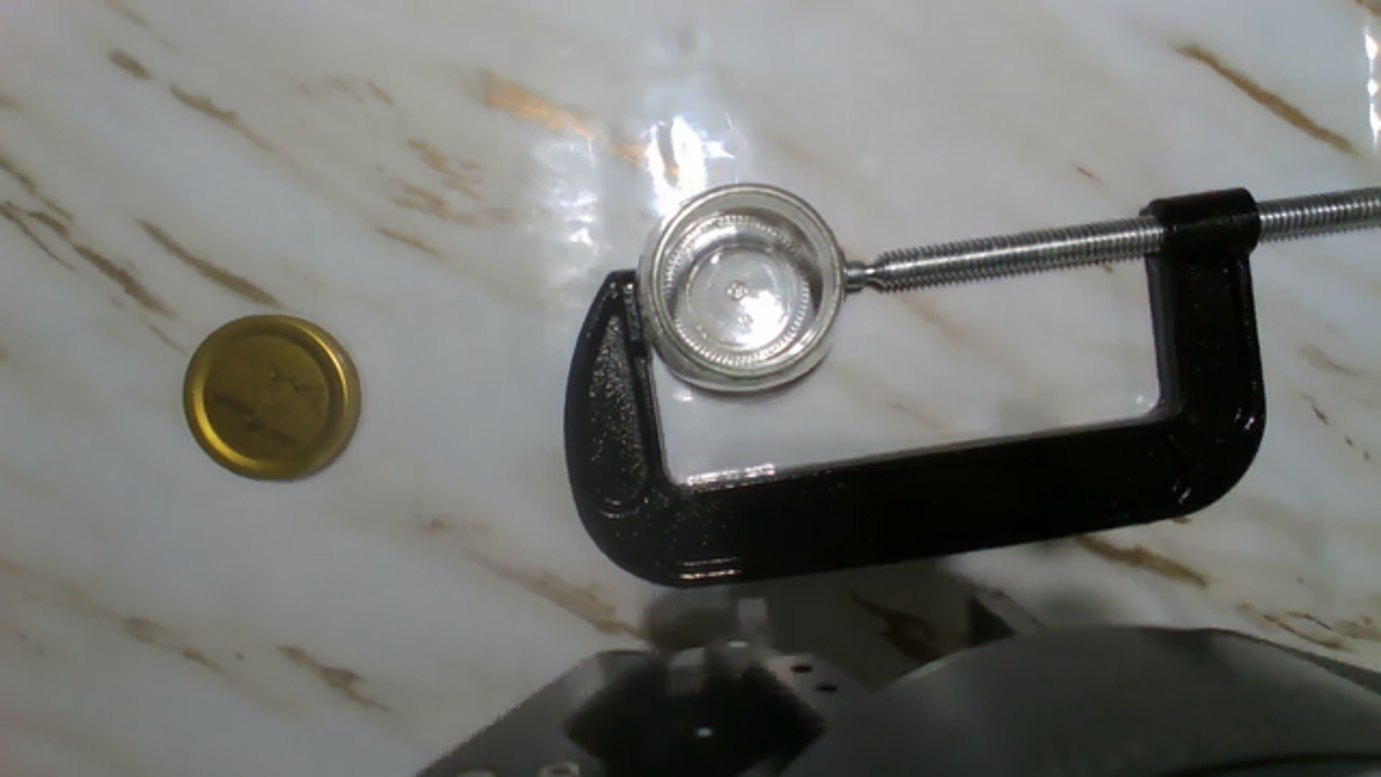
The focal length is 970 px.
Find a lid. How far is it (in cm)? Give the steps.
Pixel: (270, 398)
Endpoints: (184, 398), (359, 398)
Span in the image = 359 - 184 = 175 px
Physical span ~ 7.5 cm
Distance = focal length * physical span / span in the image = 970 * 7.5 / 175 = 41.6 cm
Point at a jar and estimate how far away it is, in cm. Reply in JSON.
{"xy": [741, 285], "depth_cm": 42.5}
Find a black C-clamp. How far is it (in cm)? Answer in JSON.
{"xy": [907, 495], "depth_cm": 42.1}
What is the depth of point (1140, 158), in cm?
42.4
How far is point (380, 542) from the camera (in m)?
0.434
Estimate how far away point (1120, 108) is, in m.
0.422
